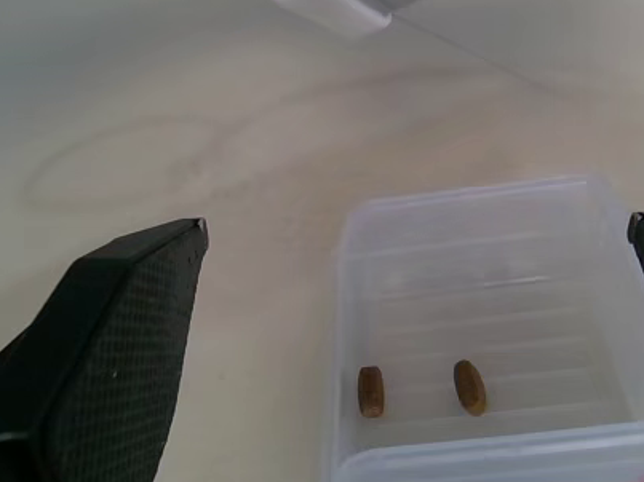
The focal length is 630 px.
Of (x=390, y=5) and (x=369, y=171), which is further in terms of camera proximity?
(x=369, y=171)

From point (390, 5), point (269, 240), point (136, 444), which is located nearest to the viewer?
point (136, 444)

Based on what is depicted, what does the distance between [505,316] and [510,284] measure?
0.01m

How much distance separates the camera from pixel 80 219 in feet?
1.10

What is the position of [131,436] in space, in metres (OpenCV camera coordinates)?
(-0.021, 0.022, 0.075)

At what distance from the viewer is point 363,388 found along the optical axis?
220 mm

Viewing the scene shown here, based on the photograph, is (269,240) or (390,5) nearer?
(390,5)

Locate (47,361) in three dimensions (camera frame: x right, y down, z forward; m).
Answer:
(-0.026, 0.012, 0.064)

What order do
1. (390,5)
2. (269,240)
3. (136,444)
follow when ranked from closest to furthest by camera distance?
1. (136,444)
2. (390,5)
3. (269,240)

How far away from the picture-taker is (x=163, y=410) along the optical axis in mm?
85

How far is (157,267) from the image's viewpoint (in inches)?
3.25

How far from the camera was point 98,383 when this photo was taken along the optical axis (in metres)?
0.07

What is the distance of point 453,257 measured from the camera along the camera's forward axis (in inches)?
10.15

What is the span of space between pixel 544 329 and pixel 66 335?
194 mm

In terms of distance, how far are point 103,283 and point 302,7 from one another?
101 millimetres

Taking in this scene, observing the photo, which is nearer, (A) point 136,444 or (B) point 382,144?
(A) point 136,444

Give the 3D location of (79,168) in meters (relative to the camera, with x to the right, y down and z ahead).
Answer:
(-0.139, -0.042, 0.370)

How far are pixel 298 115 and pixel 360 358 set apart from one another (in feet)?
0.58

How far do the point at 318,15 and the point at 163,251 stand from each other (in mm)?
92

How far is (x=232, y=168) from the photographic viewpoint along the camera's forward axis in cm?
34.2

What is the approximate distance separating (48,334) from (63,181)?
32.2 centimetres

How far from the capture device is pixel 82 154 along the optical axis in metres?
0.38

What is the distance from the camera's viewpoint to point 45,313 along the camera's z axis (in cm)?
7.0
